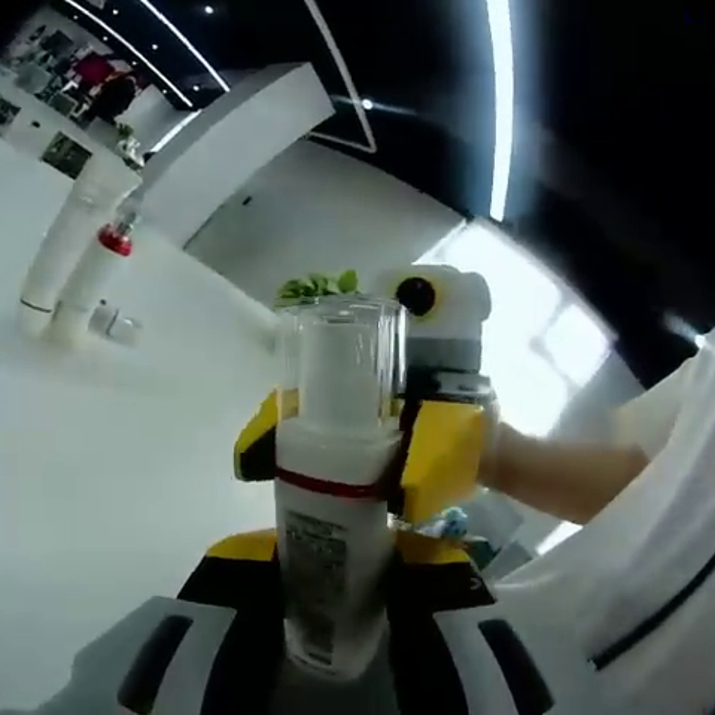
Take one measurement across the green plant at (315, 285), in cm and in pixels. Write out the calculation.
True size ≈ 28.7 cm
Edge pixels: (279, 292), (356, 278)
Size in the image = √((356 − 279)² + (292 − 278)²) = 78 px
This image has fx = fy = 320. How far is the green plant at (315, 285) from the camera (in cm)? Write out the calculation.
Distance = focal length × true size / size in the image = 320 × 28.7 / 78 = 117.7 cm
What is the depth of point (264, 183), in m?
2.967
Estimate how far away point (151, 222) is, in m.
2.006
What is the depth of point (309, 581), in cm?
7.6
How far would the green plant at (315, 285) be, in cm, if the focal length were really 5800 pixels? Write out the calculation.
Distance = focal length × true size / size in the image = 5800 × 28.7 / 78 = 2134.1 cm
